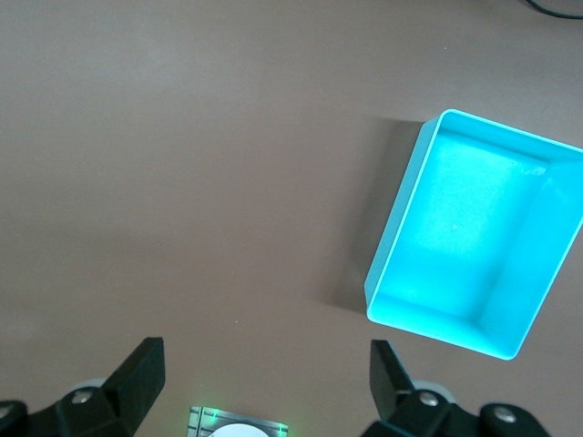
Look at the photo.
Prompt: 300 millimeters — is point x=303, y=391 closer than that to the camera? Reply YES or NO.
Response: NO

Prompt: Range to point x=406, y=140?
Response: Roughly 57.1 centimeters from the viewpoint.

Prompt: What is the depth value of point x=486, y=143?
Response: It's about 56.4 centimeters away.

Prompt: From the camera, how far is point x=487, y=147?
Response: It's about 56.6 centimeters away.

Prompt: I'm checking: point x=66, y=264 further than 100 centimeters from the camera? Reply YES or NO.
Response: NO

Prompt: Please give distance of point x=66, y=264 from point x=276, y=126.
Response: It comes to 45.7 centimeters.

